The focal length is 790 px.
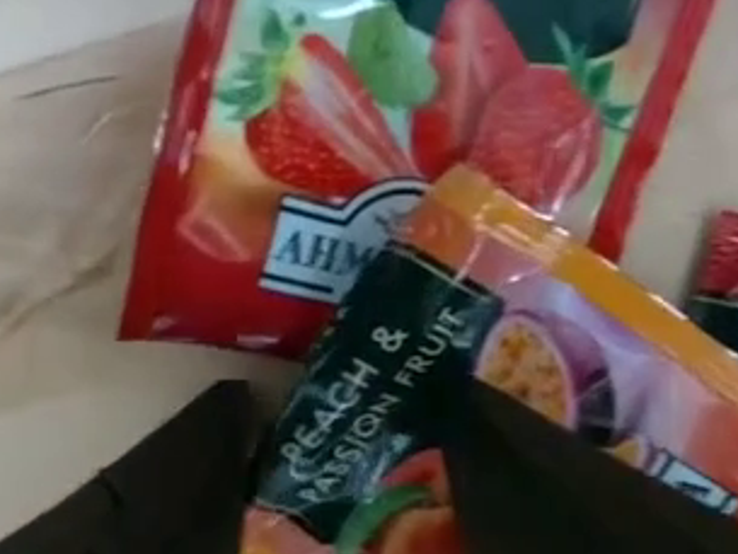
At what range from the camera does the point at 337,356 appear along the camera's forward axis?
9.7cm

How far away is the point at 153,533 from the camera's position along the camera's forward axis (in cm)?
6.3

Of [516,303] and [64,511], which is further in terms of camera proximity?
[516,303]

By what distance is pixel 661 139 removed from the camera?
0.341ft

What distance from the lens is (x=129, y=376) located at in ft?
0.33

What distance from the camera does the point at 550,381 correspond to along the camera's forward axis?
100 millimetres

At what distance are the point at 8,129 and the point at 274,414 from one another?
0.05 m

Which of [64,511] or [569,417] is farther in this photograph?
[569,417]

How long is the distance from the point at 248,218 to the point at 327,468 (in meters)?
0.03

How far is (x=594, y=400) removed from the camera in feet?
0.33

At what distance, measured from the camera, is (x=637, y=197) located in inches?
4.12

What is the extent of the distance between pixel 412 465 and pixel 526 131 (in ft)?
0.14

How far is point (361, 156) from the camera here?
0.312 ft

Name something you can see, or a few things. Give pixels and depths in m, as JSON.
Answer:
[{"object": "dark label", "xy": [354, 431], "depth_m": 0.099}, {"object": "red strawberry sachet", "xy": [444, 56], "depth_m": 0.095}, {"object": "orange peach sachet", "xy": [519, 361], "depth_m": 0.099}]

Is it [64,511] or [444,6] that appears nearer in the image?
[64,511]

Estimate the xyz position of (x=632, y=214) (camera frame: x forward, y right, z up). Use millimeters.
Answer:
(105, 33, 8)

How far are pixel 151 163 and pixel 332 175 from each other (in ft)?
0.08

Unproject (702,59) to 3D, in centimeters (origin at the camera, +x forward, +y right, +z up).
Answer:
(10.7, 4.3, 2.8)
